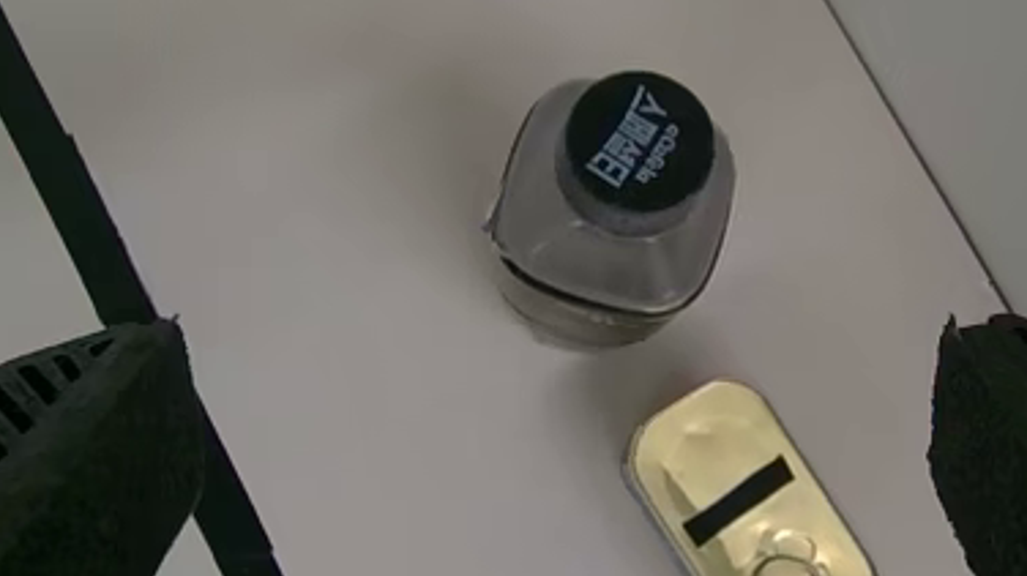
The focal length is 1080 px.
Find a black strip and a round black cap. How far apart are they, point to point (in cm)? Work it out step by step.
Black strip: pixel (771, 473), depth ≈ 37.6 cm
Round black cap: pixel (637, 143), depth ≈ 26.8 cm
Difference across the image ≈ 11.2 cm
Depth difference = 37.6 - 26.8 = 10.8 cm
Distance = √(difference across the image² + depth difference²) = √(11.2² + 10.8²) = 15.6 cm
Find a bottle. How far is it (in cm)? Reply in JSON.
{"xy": [615, 200], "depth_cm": 26.5}
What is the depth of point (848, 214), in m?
0.449
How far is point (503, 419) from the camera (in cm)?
41.2
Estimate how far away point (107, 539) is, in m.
0.095
